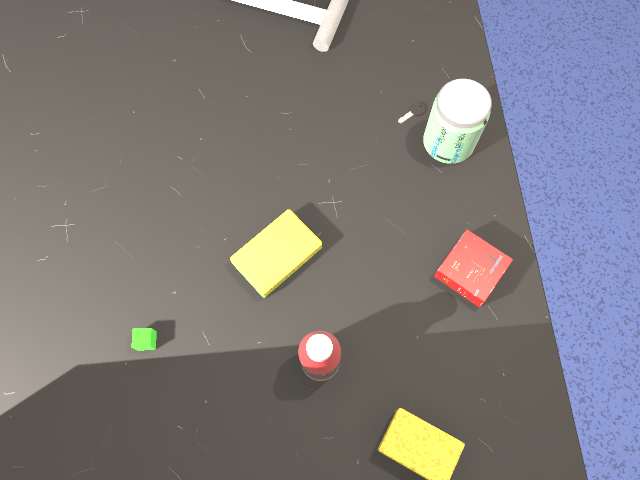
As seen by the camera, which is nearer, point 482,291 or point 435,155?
point 482,291

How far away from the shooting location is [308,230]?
0.79 m

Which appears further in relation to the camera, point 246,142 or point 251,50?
point 251,50

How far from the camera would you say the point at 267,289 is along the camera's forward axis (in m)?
0.76

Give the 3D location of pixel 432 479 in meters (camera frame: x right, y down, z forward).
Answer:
(0.132, 0.281, 0.671)

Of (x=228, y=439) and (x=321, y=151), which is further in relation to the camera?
(x=321, y=151)

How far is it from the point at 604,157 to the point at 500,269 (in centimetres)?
113.4

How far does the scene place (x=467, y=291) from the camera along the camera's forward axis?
0.76 meters

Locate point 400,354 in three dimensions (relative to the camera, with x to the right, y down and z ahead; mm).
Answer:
(106, 151, 755)

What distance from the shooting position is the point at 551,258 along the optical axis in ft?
5.18

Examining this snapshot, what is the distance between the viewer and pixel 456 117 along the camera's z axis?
0.75 m

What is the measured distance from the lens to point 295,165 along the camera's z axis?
2.802ft

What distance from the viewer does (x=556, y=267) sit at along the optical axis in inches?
61.78

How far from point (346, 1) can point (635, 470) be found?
50.32 inches

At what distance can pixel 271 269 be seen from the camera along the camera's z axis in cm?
77.2

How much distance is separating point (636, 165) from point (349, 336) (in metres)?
1.32

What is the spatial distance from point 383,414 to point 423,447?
68mm
